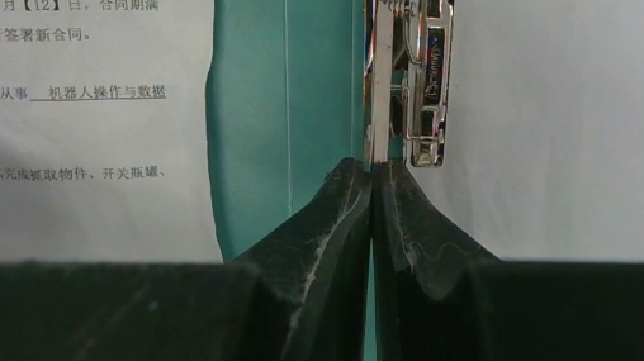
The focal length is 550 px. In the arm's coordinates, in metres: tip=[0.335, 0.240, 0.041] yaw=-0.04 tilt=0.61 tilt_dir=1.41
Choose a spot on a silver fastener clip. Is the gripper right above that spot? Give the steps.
Silver fastener clip: pixel (411, 53)
Spot straight below the gripper: (370, 169)
Offset right in the image ~ 0.012 m
Offset up in the image ~ 0.029 m
Image right, in the arm's axes = (cos(yaw), sin(yaw)) = (cos(-0.04), sin(-0.04)) = (0.999, -0.040)
Image up, in the arm's axes = (-sin(yaw), cos(yaw)) = (0.040, 0.999)
Move = offset right * image right + offset up * image up = 0.012 * (0.999, -0.040) + 0.029 * (0.040, 0.999) = (0.013, 0.028) m
Goal = tip + move = (0.335, 0.240) + (0.013, 0.028) = (0.348, 0.268) m
Length of the move = sqrt(0.013**2 + 0.028**2) = 0.031 m
Lined up (within 0.02 m)? 0.031 >= 0.02, so no
